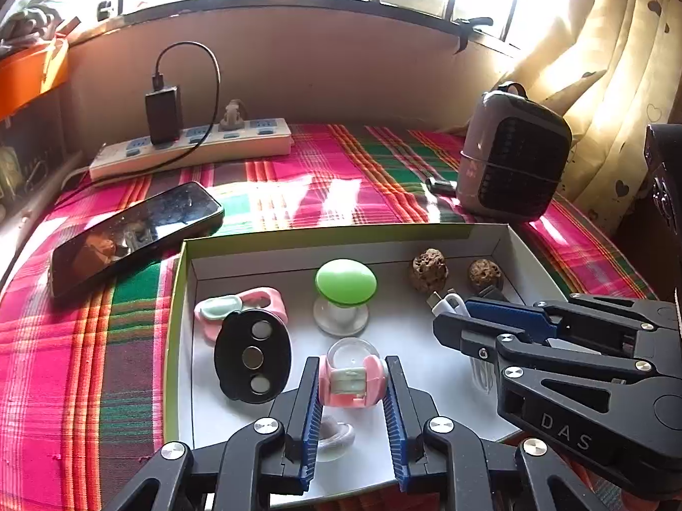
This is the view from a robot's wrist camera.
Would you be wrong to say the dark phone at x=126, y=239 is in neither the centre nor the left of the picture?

Yes

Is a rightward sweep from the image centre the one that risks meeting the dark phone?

No

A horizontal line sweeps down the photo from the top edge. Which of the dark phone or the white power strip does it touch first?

The white power strip

